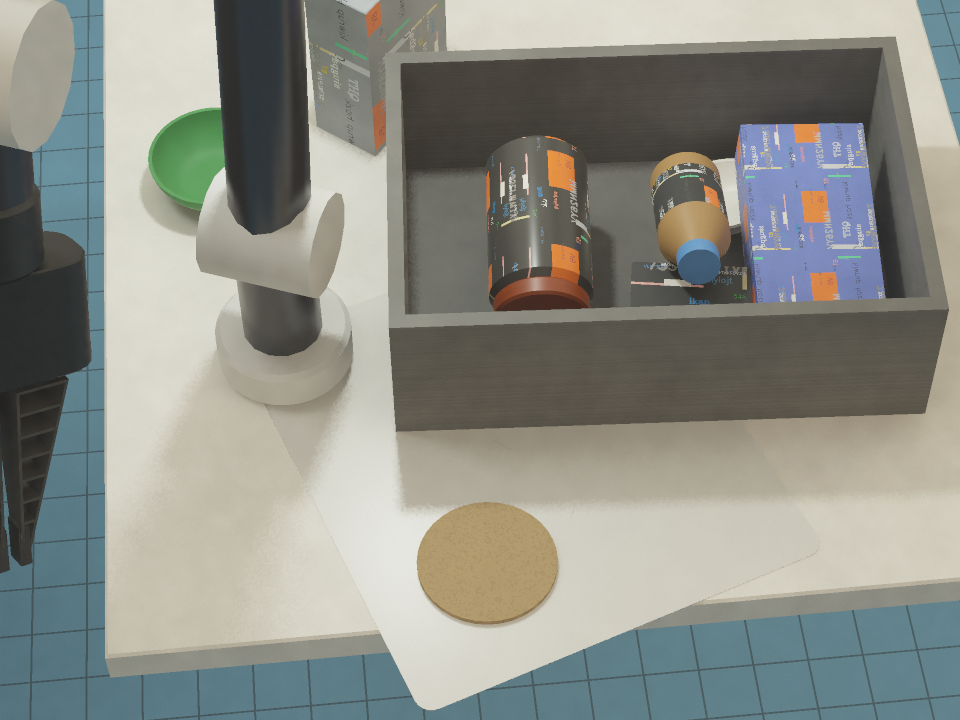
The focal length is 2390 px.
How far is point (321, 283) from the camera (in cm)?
164.6
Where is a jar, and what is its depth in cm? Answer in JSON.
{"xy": [538, 226], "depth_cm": 169.6}
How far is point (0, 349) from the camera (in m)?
1.22
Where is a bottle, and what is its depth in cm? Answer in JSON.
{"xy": [690, 215], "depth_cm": 167.8}
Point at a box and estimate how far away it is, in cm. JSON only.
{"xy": [807, 213], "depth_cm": 171.9}
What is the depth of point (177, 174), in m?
1.85
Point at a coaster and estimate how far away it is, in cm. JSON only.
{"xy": [487, 563], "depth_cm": 163.7}
